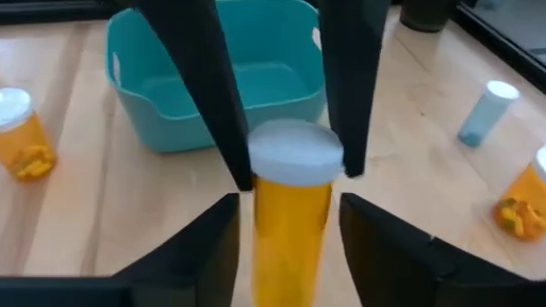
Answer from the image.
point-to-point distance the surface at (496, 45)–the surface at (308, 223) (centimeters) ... 50.1
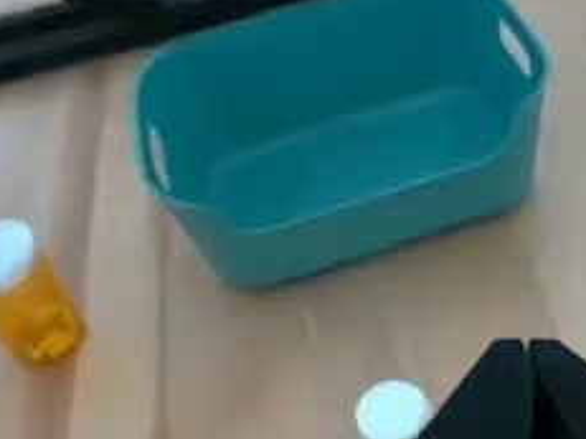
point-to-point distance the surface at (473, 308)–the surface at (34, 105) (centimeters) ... 37.5
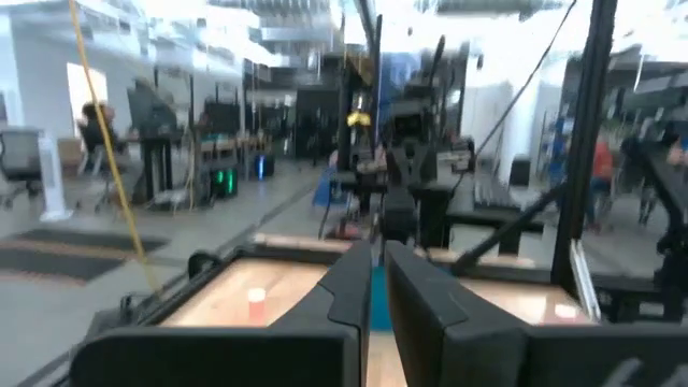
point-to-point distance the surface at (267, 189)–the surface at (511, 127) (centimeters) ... 369.4
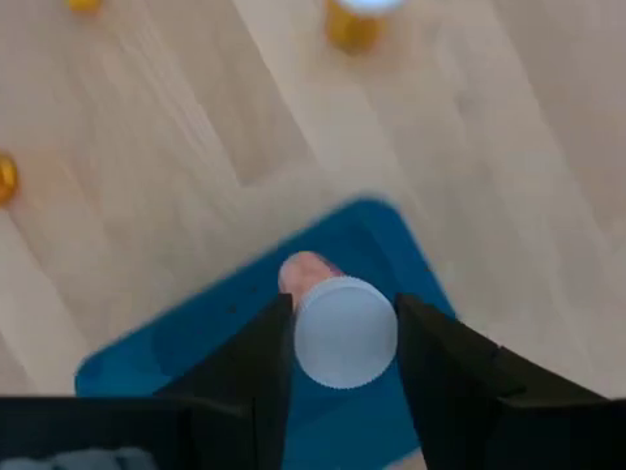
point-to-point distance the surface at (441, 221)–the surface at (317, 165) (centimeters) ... 8.5
